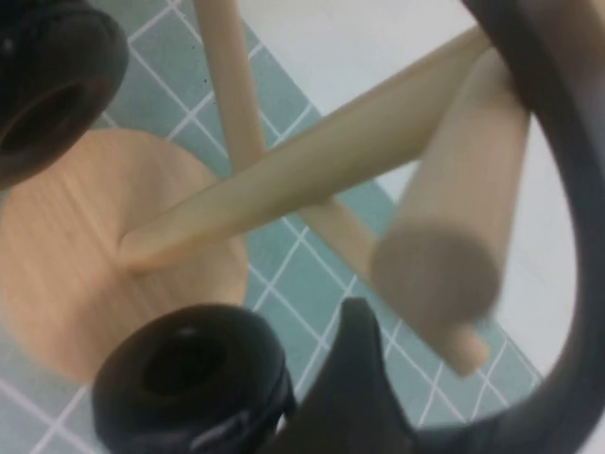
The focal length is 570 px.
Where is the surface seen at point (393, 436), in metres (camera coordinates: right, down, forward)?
(0.012, 0.024, 0.068)

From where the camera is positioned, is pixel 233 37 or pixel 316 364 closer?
pixel 233 37

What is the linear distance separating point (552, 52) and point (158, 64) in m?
0.247

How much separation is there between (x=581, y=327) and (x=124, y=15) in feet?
0.872

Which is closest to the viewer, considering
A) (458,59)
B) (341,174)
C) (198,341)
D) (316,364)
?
(458,59)

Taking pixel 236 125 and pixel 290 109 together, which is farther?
pixel 290 109

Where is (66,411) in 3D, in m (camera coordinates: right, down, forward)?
(-0.089, 0.069, 0.224)

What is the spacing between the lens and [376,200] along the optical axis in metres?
0.371

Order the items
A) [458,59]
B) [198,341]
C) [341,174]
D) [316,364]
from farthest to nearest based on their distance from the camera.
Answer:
[316,364] → [198,341] → [341,174] → [458,59]

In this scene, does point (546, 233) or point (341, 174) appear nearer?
point (341, 174)

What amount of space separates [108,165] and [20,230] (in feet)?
0.154

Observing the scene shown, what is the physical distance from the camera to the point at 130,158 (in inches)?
10.16

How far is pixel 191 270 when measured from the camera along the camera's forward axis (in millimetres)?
265

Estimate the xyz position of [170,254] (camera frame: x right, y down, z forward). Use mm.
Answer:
(-48, 8, 220)

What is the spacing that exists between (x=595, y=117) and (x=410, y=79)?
51 mm

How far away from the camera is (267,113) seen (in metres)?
0.339

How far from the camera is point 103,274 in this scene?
237mm

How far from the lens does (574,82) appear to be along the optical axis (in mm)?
81

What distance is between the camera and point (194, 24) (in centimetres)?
31.8

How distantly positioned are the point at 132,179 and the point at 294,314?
0.379 ft

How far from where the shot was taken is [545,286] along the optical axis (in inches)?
13.90

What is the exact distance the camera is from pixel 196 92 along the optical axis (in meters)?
0.307

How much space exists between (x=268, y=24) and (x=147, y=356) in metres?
0.227
